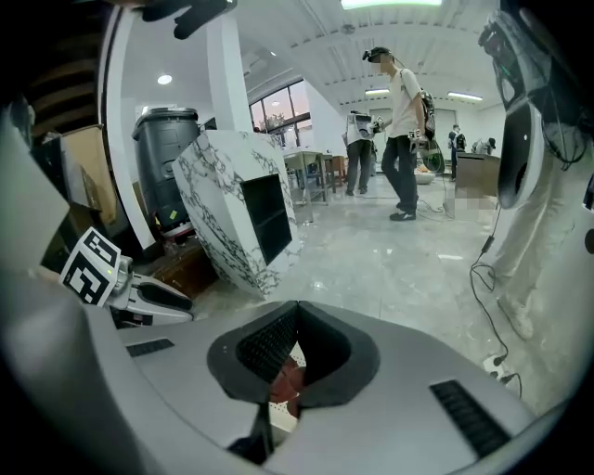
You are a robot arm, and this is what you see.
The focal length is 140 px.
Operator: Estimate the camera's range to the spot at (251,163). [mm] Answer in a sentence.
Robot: In this image, the depth of the spot at (251,163) is roughly 570 mm.
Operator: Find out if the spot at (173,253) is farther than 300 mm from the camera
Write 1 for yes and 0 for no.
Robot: 1
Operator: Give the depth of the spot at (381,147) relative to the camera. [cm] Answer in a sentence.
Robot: Along the camera's viewing axis, the spot at (381,147) is 422.8 cm out.
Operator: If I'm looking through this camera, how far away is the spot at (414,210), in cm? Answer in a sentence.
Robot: Looking through the camera, the spot at (414,210) is about 116.7 cm away.
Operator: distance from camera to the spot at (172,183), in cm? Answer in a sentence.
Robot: The spot at (172,183) has a depth from the camera of 80.0 cm.
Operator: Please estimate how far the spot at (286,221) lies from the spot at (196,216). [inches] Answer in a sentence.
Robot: The segment joining the spot at (286,221) and the spot at (196,216) has a length of 20.2 in.
